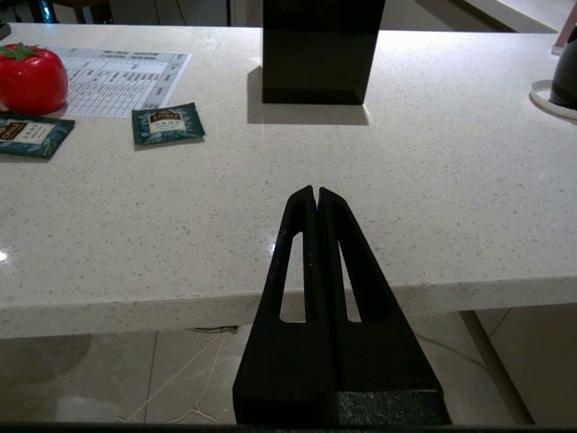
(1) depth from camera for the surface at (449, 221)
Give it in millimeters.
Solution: 342 millimeters, roughly.
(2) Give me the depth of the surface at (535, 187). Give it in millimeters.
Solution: Maybe 389 millimeters.
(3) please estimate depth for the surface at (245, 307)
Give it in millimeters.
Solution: The camera is 280 millimeters from the surface at (245, 307).
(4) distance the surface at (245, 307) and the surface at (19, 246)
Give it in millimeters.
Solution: About 181 millimeters apart.
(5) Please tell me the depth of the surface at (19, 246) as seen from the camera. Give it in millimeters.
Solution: I'd estimate 292 millimeters.
